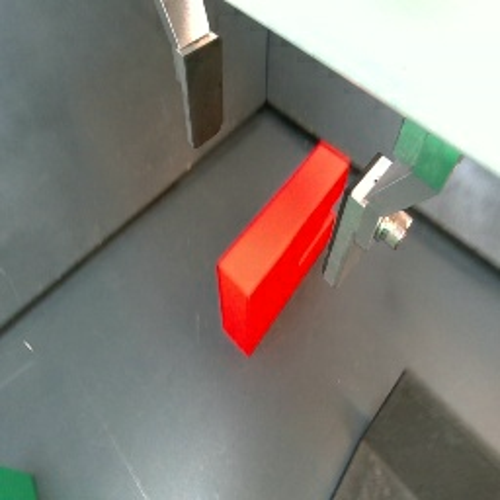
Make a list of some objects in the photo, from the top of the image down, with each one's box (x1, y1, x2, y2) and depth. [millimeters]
green block: [395, 119, 461, 191]; 88 mm
red rectangular block: [217, 143, 350, 355]; 164 mm
dark gray block: [334, 373, 500, 500]; 163 mm

